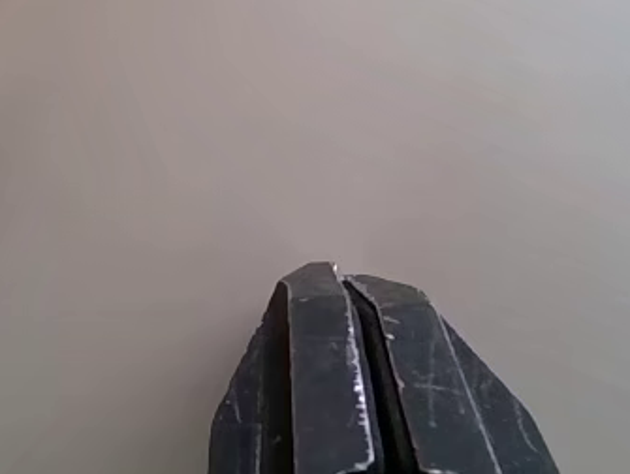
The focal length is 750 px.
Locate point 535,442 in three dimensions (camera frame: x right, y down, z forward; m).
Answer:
(0.019, 0.018, 0.066)

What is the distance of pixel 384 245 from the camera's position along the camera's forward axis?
114 millimetres

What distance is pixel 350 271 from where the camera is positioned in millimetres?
111

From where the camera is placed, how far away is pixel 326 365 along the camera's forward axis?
0.068m

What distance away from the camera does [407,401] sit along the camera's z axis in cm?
6.7

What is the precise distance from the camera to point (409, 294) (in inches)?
3.05

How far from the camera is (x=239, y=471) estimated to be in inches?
2.45

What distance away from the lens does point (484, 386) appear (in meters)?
0.070

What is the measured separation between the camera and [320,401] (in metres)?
0.065

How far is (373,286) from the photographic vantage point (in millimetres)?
79
